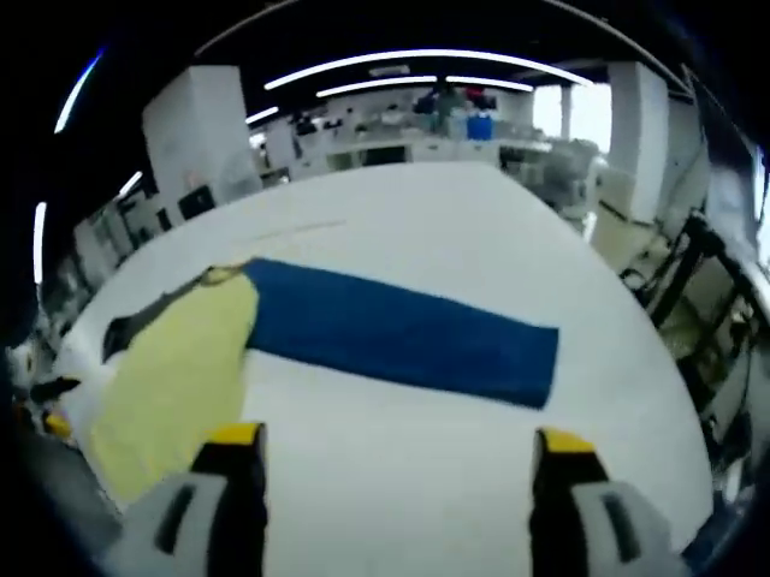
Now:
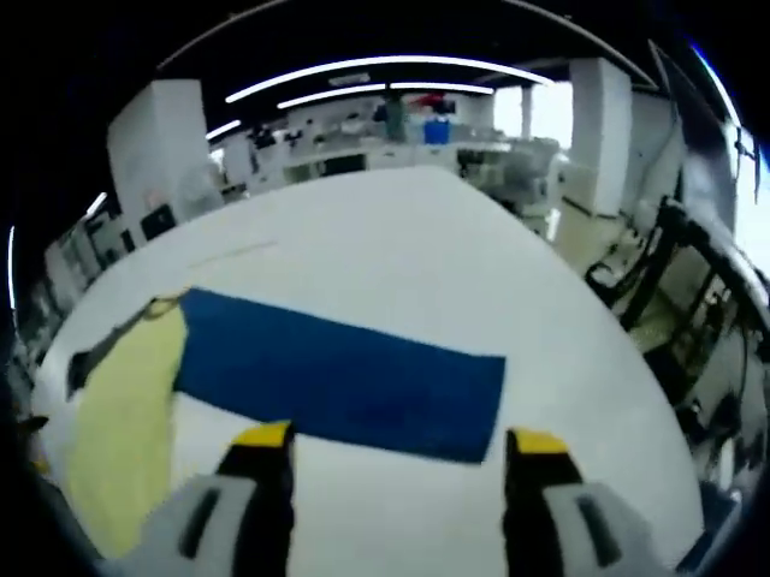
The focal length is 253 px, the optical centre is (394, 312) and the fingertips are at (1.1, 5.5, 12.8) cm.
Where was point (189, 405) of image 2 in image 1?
[264, 360]
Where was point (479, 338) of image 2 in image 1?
[534, 313]
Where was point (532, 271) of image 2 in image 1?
[575, 263]
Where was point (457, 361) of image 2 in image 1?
[516, 329]
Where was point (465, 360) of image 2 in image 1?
[523, 328]
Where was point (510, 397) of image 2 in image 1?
[561, 368]
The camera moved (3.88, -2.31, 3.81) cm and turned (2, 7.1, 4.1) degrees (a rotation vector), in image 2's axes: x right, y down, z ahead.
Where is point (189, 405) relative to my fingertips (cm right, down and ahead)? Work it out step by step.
Match in image 1: (264, 360)
Lens distortion: too large to triangulate
Depth: about 17.1 cm
Right of the camera: about -19.7 cm
Down from the camera: about 9.0 cm
Offset = (right, down, depth) - fingertips = (-19.7, 9.0, 17.1) - (1.1, 5.5, 12.8) = (-20.8, 3.5, 4.3) cm
Between the fingers? no
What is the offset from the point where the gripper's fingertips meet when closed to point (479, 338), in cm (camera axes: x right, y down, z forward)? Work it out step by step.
Match in image 1: (534, 313)
Lens distortion: too large to triangulate
Depth: about 21.2 cm
Right of the camera: about 7.4 cm
Down from the camera: about 2.3 cm
Offset = (right, down, depth) - fingertips = (7.4, 2.3, 21.2) - (1.1, 5.5, 12.8) = (6.3, -3.2, 8.4) cm
Between the fingers? no
